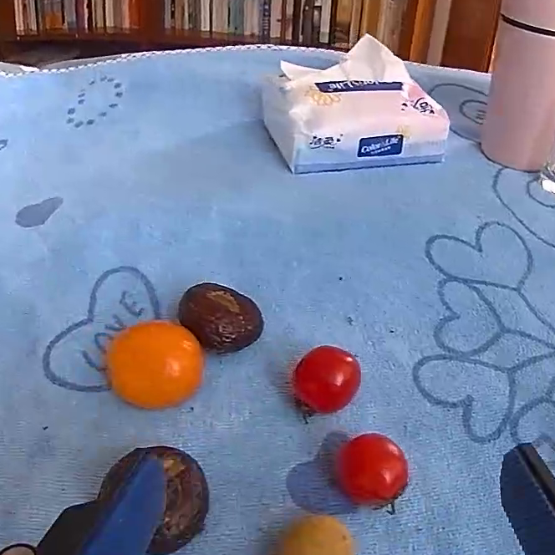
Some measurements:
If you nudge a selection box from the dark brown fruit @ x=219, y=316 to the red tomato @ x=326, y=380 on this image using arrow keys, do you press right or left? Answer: right
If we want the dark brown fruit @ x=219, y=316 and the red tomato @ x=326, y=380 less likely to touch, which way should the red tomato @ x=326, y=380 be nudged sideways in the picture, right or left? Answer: right
